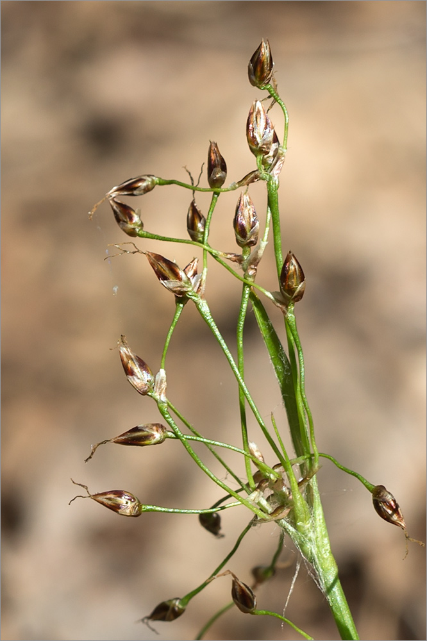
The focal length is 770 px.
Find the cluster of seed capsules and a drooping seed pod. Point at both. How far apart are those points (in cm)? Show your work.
Cluster of seed capsules: pixel (195, 286), depth ≈ 6.1 cm
Drooping seed pod: pixel (136, 437), depth ≈ 5.9 cm
Offset across the image ≈ 1.2 cm
Depth offset = 6.1 − 5.9 = 0.2 cm
Straight-line distance = √(offset across the image² + depth offset²) = √(1.2² + 0.2²) = 1.2 cm
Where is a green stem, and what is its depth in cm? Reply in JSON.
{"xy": [240, 371], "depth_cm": 6.0}
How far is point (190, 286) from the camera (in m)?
0.059
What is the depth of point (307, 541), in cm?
6.3
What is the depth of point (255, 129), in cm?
6.0
